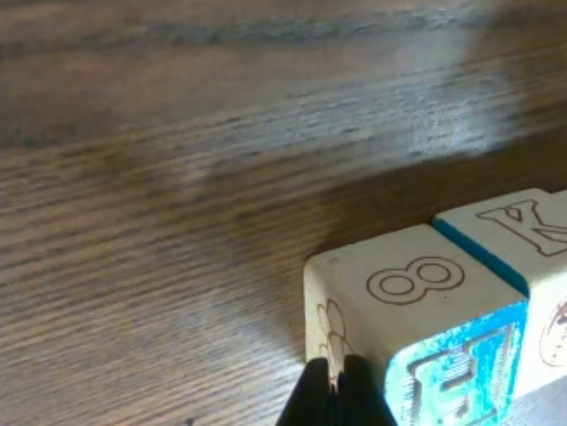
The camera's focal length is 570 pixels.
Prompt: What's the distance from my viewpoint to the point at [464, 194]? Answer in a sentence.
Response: It's about 0.121 m away.

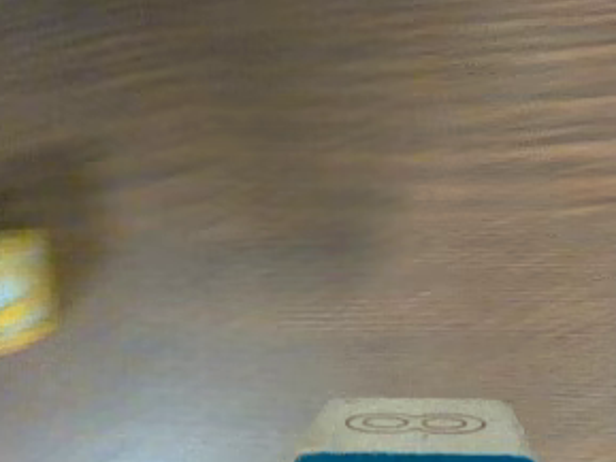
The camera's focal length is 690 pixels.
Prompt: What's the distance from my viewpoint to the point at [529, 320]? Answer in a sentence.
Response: It's about 0.155 m away.

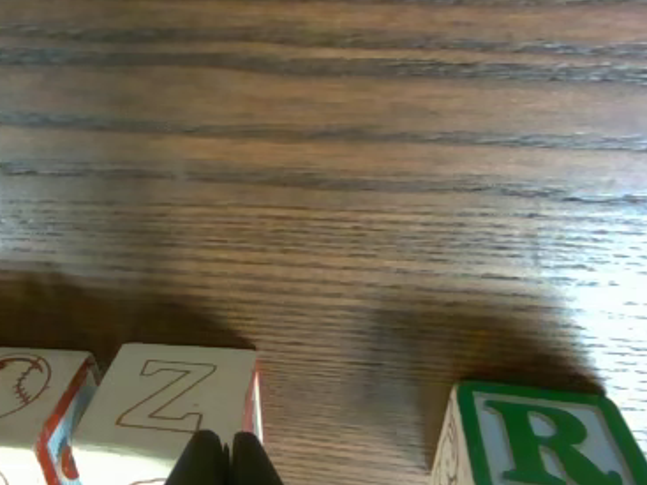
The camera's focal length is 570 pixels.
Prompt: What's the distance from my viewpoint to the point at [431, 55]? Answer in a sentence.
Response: It's about 0.092 m away.

